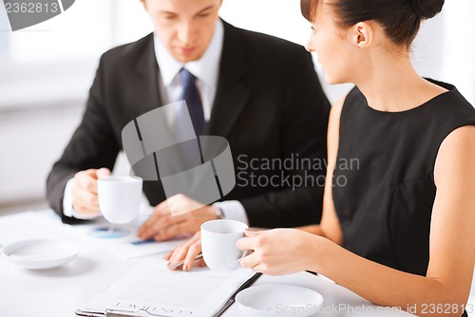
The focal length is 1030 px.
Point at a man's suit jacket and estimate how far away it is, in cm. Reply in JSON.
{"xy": [239, 114], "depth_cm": 210.1}
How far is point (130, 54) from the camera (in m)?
2.162
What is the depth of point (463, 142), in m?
1.625
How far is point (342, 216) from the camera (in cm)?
184.6
